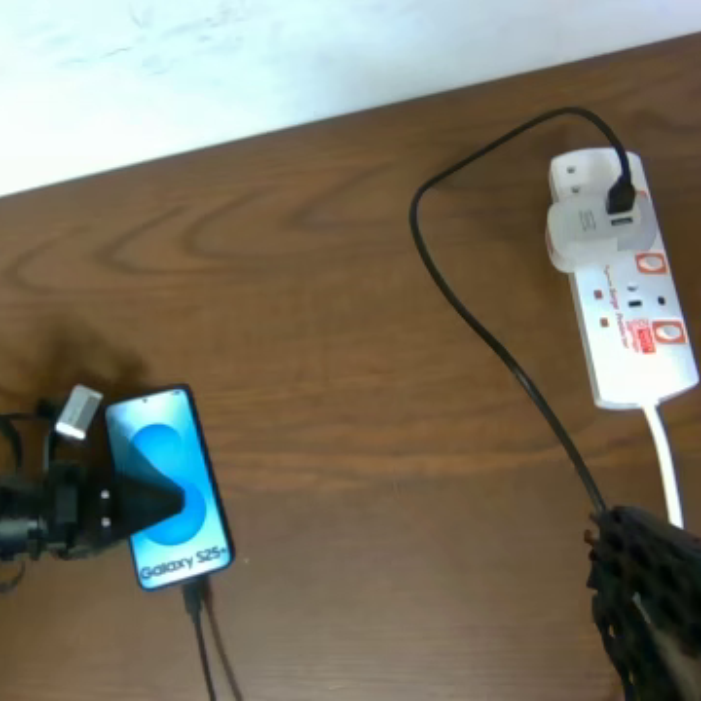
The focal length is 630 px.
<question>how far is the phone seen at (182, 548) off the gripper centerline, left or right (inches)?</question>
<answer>2.6 in left</answer>
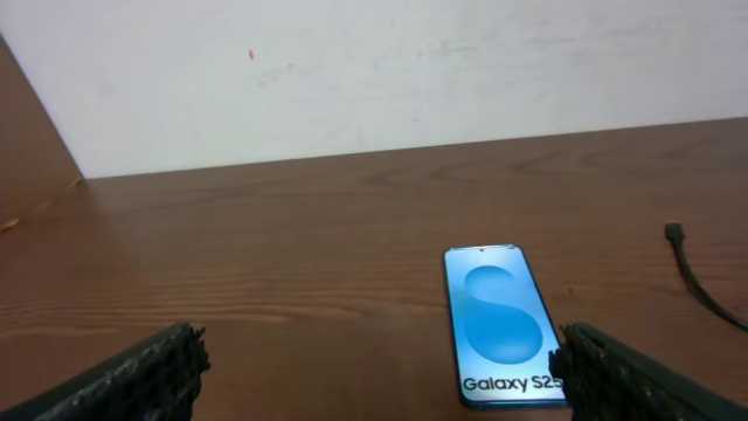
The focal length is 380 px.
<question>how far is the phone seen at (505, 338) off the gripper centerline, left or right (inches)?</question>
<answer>3.7 in right</answer>
